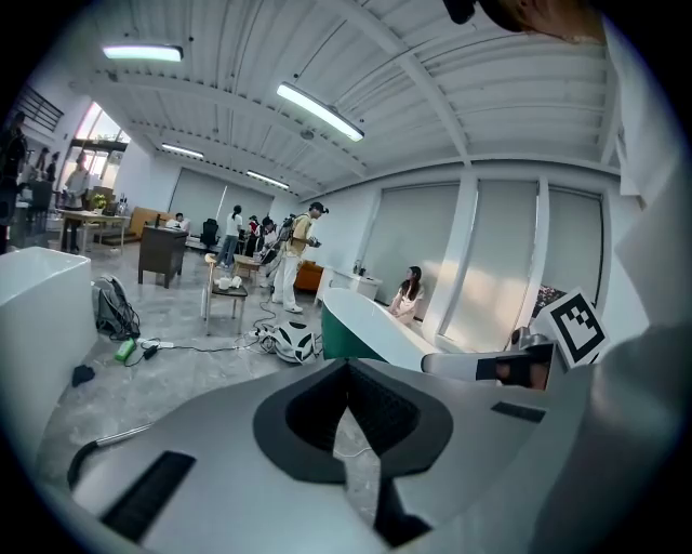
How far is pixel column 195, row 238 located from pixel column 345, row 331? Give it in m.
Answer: 6.03
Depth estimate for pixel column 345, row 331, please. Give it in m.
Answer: 0.97
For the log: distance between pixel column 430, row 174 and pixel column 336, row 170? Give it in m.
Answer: 2.20
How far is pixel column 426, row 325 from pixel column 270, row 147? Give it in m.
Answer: 4.49
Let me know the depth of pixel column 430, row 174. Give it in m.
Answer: 2.16
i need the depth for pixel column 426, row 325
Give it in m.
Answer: 1.93
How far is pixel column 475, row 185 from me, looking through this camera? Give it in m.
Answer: 1.66
